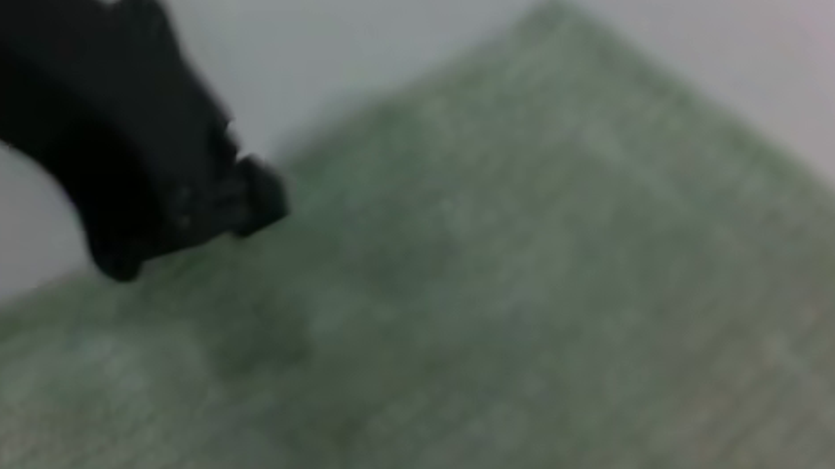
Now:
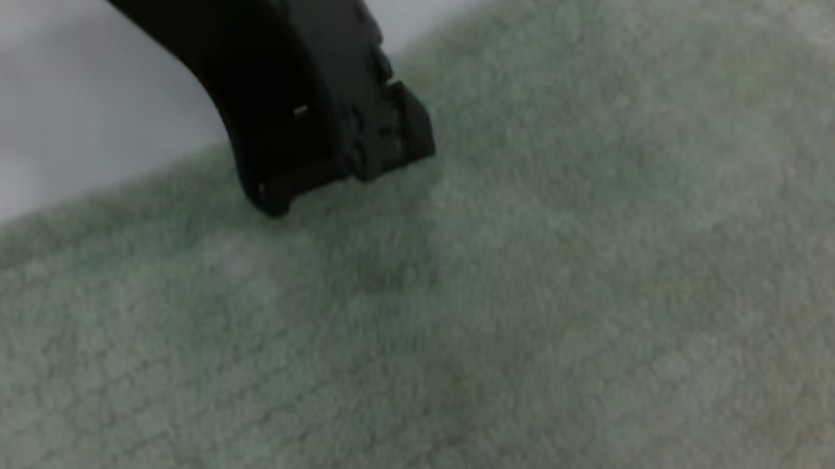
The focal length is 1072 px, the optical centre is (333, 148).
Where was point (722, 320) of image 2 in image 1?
[515, 388]
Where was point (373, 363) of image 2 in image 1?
[228, 438]
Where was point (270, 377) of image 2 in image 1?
[141, 455]
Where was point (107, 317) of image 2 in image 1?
[2, 411]
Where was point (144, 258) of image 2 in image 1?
[35, 359]
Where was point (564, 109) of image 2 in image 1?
[393, 215]
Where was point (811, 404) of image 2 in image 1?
[583, 453]
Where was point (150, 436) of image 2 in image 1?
out of view
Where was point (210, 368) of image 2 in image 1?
[90, 450]
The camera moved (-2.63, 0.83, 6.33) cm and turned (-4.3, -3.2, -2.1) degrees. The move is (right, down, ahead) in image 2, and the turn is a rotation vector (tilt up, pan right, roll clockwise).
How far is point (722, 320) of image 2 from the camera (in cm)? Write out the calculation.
In image 1: (515, 388)
Lens distortion: small
Without the rotation = (515, 388) rotated by (4.3, 3.2, 2.1) degrees = (567, 314)
Shift in x = 567 − 722 = -155 px
Pixels from centre = 567 − 333 = 234 px
Depth = (focal length × move right − pixels from centre × move ahead) ÷ shift = (1072 × (-2.63) − 234 × 6.33) ÷ (-155) = (-2819.36 − 1481.22) ÷ (-155) = -4300.58 ÷ (-155) = 27.7 cm
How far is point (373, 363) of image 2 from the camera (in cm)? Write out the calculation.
In image 1: (228, 438)
Lens distortion: small
Without the rotation = (228, 438) rotated by (4.3, 3.2, 2.1) degrees = (281, 349)
Shift in x = 281 − 373 = -92 px
Pixels from centre = 281 − 333 = -52 px
Depth = (focal length × move right − pixels from centre × move ahead) ÷ shift = (1072 × (-2.63) − (-52) × 6.33) ÷ (-92) = (-2819.36 − (-329.16)) ÷ (-92) = -2490.2 ÷ (-92) = 27.1 cm
